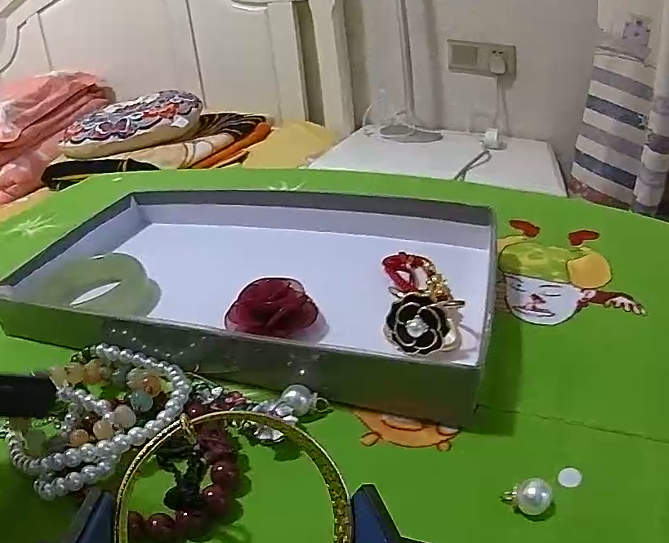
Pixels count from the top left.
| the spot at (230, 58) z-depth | 136.6 centimetres |
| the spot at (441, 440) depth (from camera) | 19.7 centimetres |
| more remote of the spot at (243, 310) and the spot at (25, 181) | The spot at (25, 181) |
